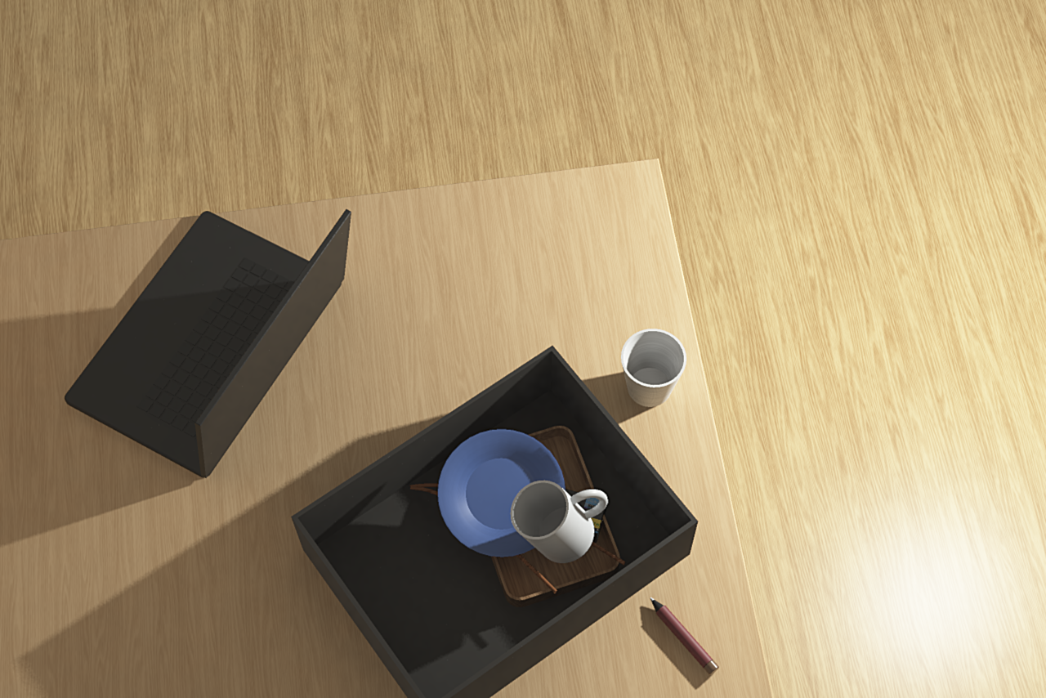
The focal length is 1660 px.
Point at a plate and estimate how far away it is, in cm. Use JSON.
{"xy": [492, 488], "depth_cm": 210.5}
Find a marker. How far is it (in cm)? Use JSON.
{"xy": [685, 637], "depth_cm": 207.2}
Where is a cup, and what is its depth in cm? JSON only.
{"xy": [652, 365], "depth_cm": 224.9}
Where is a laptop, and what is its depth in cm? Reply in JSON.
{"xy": [208, 339], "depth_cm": 226.8}
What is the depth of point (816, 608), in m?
2.77
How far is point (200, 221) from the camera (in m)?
2.35
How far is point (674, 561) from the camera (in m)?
2.12
